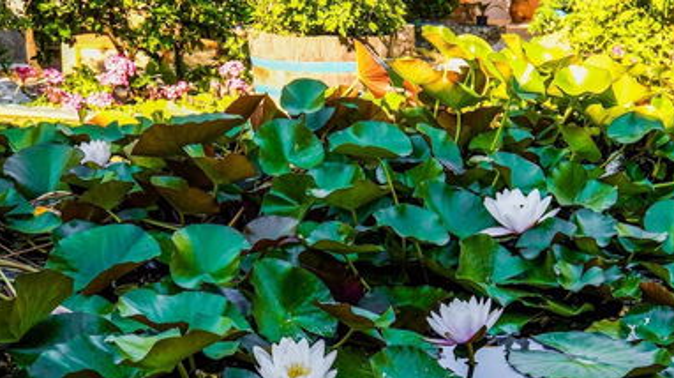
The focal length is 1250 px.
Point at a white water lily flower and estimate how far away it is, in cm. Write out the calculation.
Position in the image: (295, 371)
Endpoints: (256, 362), (334, 377)
Size in pixels = √((334 − 256)² + (377 − 362)²) = 79 px
Real size ≈ 11.0 cm
Distance from the camera = focal length × real size ÷ size in pixels = 1250 × 11.0 ÷ 79 = 174.1 cm
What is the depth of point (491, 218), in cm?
208.5
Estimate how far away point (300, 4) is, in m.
4.271
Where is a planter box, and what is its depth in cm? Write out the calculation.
Position in the image: (314, 57)
Endpoints: (251, 64), (413, 46)
Size in pixels = √((413 − 251)² + (64 − 46)²) = 163 px
Real size ≈ 54.7 cm
Distance from the camera = focal length × real size ÷ size in pixels = 1250 × 54.7 ÷ 163 = 419.5 cm
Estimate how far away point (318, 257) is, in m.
1.966
